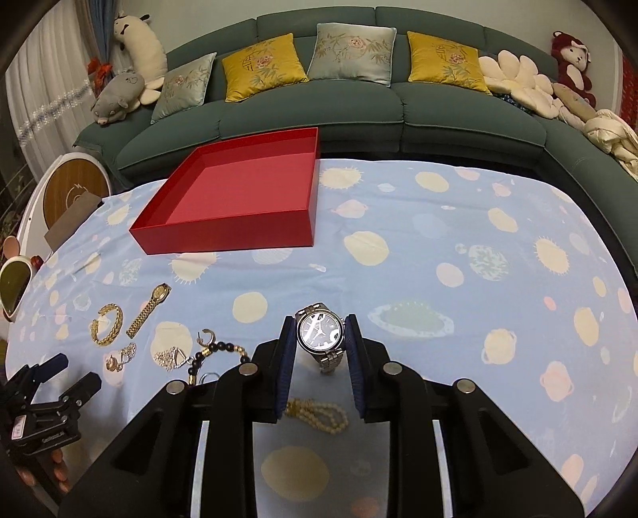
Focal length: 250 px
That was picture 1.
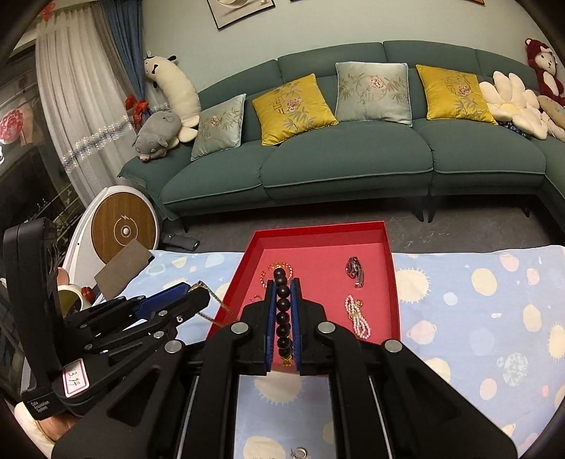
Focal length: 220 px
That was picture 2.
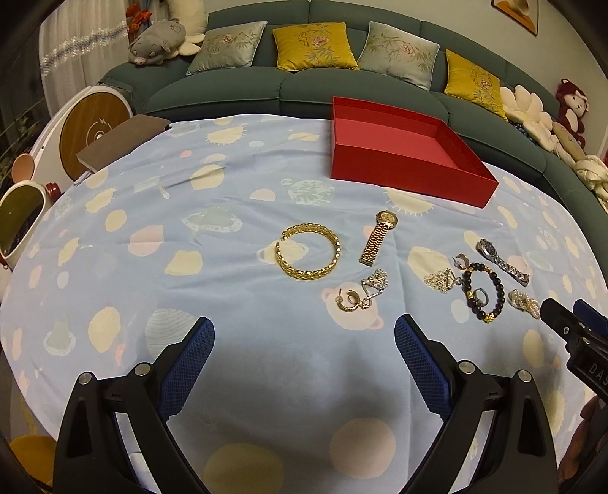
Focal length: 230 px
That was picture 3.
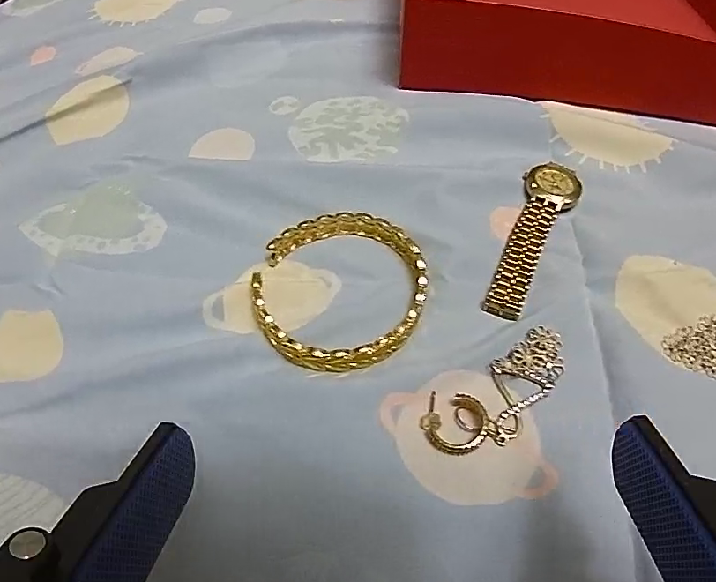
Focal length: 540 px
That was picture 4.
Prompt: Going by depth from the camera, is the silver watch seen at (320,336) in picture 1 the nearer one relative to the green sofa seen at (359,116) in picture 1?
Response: yes

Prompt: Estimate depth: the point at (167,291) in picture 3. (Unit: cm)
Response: approximately 16.0 cm

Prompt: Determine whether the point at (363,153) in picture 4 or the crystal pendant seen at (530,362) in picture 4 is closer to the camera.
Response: the crystal pendant seen at (530,362) in picture 4

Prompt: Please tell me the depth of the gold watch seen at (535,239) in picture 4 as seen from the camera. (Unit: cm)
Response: approximately 19.1 cm

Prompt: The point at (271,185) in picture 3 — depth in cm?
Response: approximately 27.0 cm

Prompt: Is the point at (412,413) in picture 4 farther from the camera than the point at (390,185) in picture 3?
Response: no

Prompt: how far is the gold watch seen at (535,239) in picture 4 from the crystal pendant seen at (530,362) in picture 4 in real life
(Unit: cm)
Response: approximately 5.1 cm

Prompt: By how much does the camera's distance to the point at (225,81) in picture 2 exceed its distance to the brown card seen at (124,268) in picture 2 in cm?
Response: approximately 80.6 cm

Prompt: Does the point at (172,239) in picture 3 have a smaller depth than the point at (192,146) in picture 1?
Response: yes

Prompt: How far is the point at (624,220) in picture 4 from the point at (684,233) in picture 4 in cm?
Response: approximately 2.7 cm

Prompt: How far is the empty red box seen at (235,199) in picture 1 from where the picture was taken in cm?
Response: approximately 34.3 cm

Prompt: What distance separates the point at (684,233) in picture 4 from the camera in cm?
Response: approximately 19.2 cm

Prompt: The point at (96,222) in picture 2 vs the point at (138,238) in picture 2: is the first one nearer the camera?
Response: yes

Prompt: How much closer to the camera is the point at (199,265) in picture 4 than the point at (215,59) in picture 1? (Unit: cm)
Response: 82.1 cm

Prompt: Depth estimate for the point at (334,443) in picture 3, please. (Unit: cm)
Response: approximately 11.6 cm

